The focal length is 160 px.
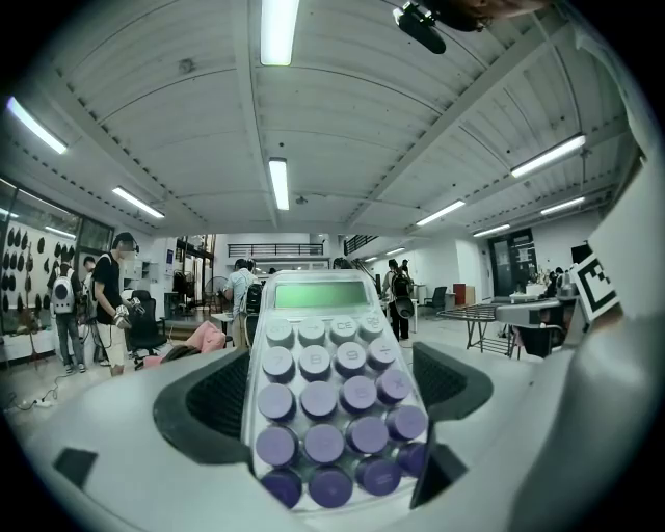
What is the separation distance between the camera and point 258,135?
1.194 m

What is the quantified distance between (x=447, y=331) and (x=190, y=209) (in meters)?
6.429

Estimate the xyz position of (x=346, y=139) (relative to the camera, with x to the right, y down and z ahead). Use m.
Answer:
(0.196, -1.593, 1.617)

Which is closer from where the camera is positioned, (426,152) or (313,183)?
(426,152)

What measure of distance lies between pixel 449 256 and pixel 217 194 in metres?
6.191

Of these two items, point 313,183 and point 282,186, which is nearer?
point 282,186

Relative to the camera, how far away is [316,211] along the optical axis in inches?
140.43

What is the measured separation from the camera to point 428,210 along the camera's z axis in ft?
10.902

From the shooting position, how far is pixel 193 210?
2799 millimetres

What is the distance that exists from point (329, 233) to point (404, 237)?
94.97 inches

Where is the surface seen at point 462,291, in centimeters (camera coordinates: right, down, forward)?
(392.2, 69.7, 381.5)

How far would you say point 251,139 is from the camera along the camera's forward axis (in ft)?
4.043

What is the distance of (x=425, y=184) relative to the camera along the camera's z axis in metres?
2.419

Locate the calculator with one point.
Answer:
(328, 386)

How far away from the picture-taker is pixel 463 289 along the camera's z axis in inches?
149.30

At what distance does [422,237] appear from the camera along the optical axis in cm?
470.3

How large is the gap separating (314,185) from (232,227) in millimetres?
2702

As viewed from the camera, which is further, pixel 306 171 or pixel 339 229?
pixel 339 229
